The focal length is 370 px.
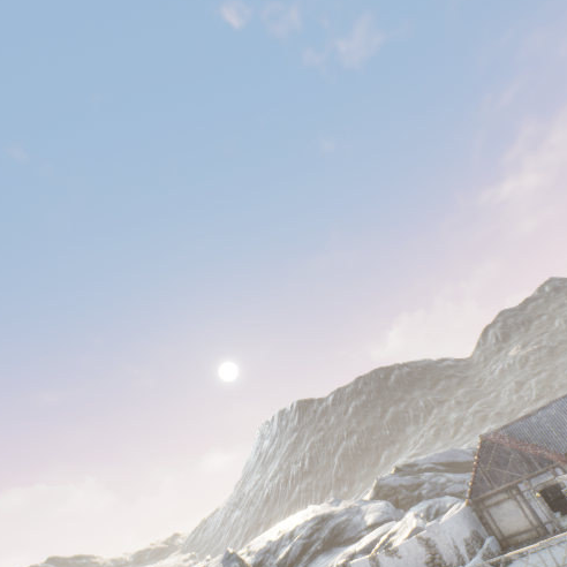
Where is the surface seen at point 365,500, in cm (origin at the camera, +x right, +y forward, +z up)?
(835, 3506, -2211)

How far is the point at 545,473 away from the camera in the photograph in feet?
66.0

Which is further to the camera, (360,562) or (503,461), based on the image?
(503,461)

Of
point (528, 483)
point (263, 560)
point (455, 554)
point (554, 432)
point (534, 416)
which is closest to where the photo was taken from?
point (455, 554)

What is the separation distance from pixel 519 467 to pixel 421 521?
763 centimetres

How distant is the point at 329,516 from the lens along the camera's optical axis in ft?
107

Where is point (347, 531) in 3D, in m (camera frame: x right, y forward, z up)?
(5.63, 30.19, -21.89)

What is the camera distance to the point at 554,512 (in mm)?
23328

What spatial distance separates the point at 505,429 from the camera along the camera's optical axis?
27255 mm

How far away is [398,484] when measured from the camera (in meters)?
38.2

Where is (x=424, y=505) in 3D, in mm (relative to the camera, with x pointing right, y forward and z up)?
(13079, 32047, -20704)

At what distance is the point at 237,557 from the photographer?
27.2 metres

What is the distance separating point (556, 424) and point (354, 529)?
59.7 ft

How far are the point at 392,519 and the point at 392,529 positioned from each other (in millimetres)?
4970

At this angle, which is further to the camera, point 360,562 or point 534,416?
point 534,416

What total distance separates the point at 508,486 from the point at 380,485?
21925mm

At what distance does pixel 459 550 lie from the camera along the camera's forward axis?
1816 cm

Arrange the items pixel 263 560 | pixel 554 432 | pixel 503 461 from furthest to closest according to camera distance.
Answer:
pixel 263 560 > pixel 554 432 > pixel 503 461

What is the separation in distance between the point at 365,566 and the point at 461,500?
55.5ft

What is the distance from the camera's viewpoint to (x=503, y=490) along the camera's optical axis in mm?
20896

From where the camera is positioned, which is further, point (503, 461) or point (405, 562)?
point (503, 461)

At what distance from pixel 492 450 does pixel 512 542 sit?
5.06 meters

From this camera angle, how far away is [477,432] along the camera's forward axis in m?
74.2
